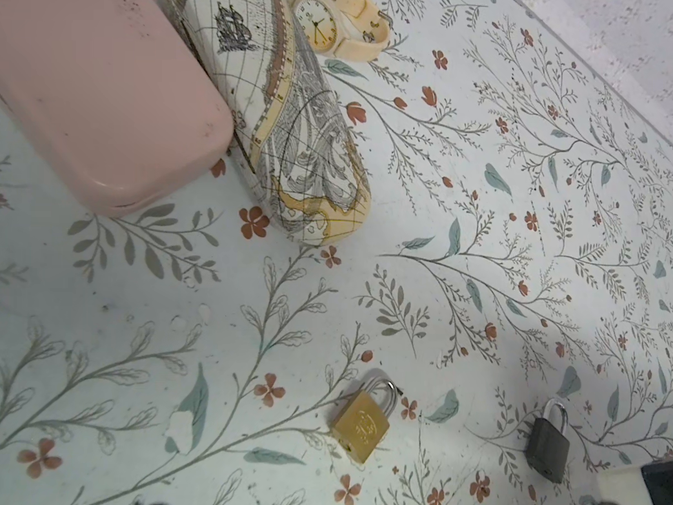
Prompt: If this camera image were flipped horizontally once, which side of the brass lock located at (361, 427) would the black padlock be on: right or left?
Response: Left

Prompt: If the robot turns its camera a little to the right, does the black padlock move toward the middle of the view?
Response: Yes

